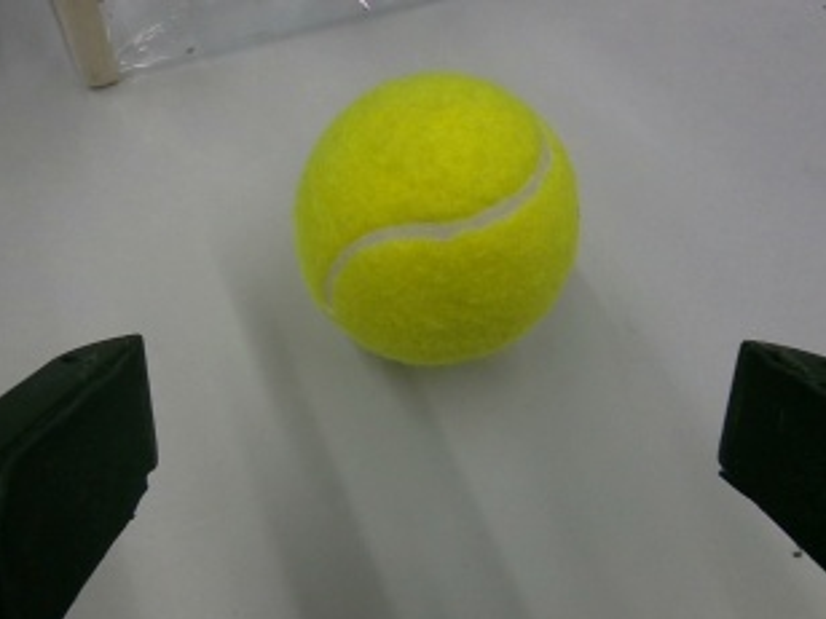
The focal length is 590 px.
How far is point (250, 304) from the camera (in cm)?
16.4
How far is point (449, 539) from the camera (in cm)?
14.4
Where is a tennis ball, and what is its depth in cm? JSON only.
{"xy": [438, 213], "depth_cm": 10.8}
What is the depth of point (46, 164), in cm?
17.6
